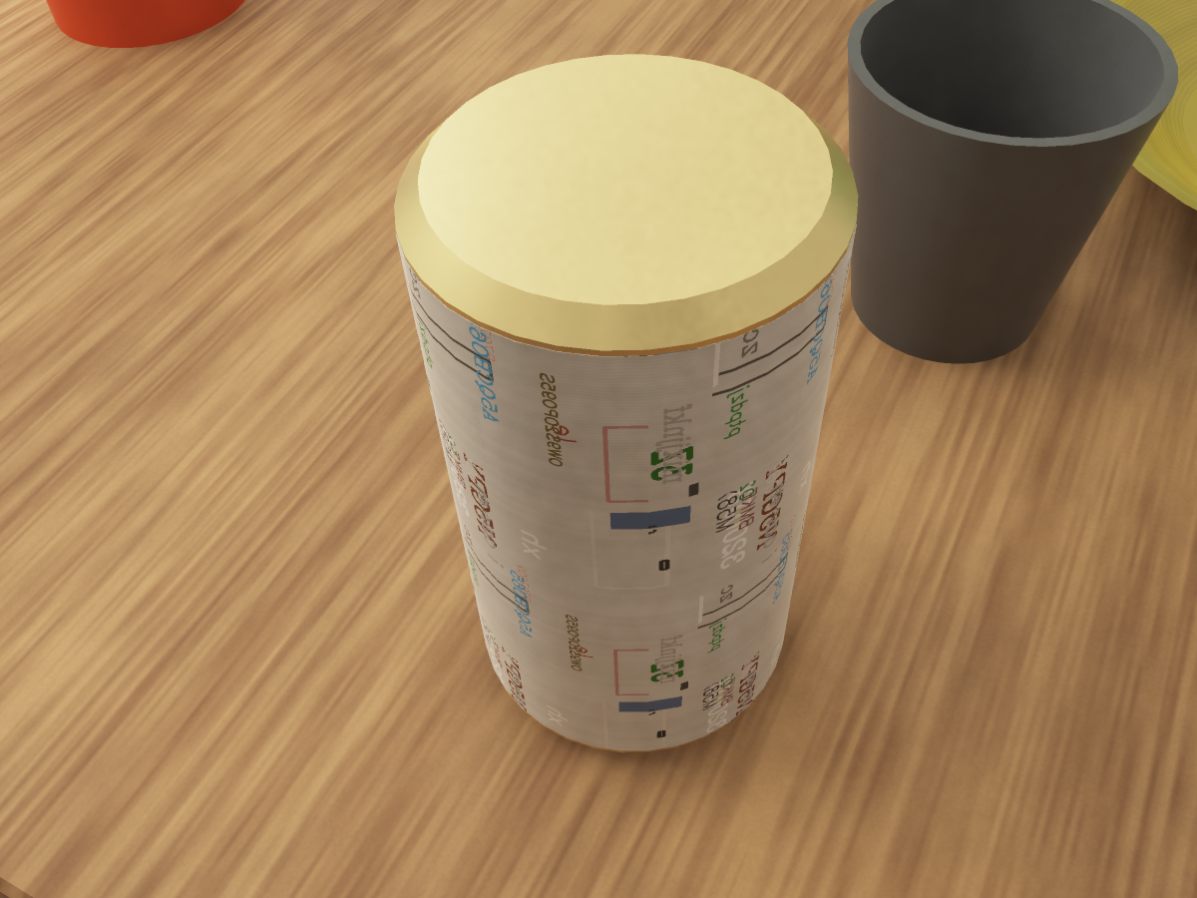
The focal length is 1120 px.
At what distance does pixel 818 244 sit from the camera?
0.147m

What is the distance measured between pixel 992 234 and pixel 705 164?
0.126m

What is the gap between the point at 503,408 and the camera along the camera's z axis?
155 millimetres

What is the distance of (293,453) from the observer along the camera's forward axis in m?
0.286

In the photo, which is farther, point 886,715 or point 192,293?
point 192,293

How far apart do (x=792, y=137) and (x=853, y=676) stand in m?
0.126

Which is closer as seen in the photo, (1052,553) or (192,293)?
(1052,553)

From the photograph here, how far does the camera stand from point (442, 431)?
0.591 ft

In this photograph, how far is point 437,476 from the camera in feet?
0.918

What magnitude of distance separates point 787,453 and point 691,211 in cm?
4.1

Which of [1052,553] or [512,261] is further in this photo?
[1052,553]

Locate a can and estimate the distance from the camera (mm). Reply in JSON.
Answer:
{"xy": [629, 377], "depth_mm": 143}

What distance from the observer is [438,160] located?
0.524 feet

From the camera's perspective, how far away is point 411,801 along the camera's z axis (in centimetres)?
22.5

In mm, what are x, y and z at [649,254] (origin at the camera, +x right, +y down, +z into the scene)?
(7, -25, 145)

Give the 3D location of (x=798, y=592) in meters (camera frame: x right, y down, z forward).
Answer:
(0.045, 0.032, 0.254)

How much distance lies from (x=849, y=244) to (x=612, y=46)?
0.283 m

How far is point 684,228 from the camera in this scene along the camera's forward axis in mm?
148
